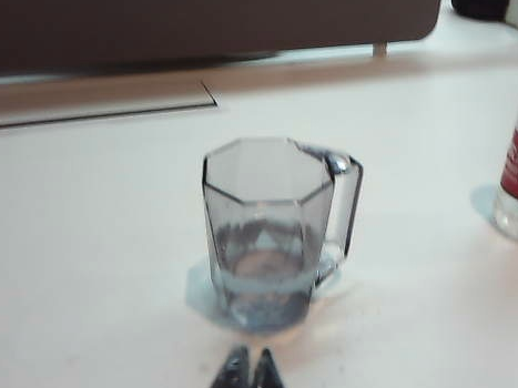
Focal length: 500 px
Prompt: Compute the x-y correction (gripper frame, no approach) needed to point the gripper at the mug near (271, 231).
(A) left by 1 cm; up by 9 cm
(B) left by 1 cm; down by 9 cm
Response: B

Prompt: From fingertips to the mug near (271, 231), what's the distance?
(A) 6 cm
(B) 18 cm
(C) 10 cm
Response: B

